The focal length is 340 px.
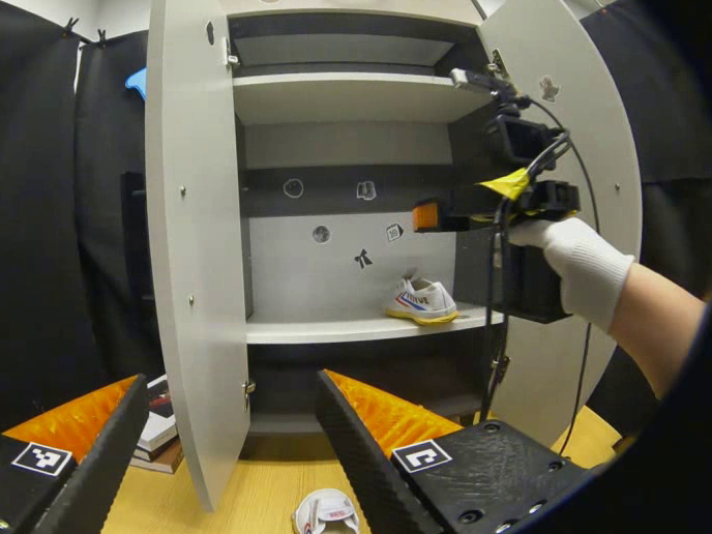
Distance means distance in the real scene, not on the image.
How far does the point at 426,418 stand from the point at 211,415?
25.5 centimetres

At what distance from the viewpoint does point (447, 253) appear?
791mm

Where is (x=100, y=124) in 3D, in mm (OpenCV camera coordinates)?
(-753, -506, 700)

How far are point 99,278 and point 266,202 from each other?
0.628m

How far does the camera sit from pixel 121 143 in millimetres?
741

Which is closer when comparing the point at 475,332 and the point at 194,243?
the point at 194,243

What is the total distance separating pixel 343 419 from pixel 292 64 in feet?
2.540

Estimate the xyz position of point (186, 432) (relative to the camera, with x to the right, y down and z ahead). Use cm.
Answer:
(-12.7, 16.6, 22.3)

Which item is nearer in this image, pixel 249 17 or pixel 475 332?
pixel 249 17

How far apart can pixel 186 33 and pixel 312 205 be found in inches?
20.39

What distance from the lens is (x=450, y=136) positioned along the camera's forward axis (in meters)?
0.719

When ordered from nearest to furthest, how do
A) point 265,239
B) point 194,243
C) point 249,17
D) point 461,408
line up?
point 194,243
point 249,17
point 461,408
point 265,239

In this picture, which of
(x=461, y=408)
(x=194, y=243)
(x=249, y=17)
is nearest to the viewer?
(x=194, y=243)

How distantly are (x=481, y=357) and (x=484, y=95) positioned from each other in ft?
1.746

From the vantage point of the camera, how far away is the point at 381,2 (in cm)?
39.2

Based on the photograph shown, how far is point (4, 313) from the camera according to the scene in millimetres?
450

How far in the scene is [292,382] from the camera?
2.101 feet

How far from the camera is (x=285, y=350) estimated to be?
0.717 metres

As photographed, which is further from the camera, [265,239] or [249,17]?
[265,239]

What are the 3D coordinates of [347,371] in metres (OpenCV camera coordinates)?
(-0.006, 0.255, 0.696)

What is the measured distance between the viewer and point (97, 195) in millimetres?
742

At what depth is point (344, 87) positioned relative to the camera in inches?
17.97

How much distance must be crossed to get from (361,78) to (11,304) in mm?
960
